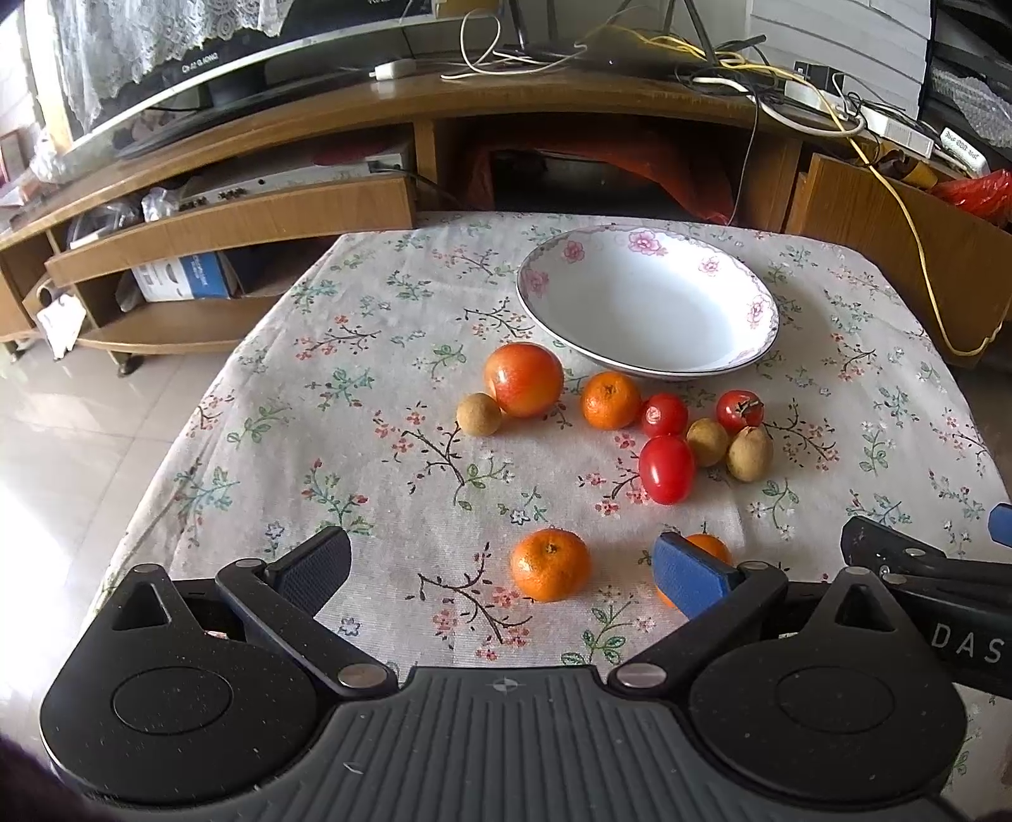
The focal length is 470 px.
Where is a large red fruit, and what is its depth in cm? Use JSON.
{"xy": [522, 372], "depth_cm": 24.5}
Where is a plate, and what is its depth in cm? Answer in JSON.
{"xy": [644, 301], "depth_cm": 33.0}
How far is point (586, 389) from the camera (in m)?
0.253
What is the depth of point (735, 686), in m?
0.053
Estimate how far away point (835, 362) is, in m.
0.286
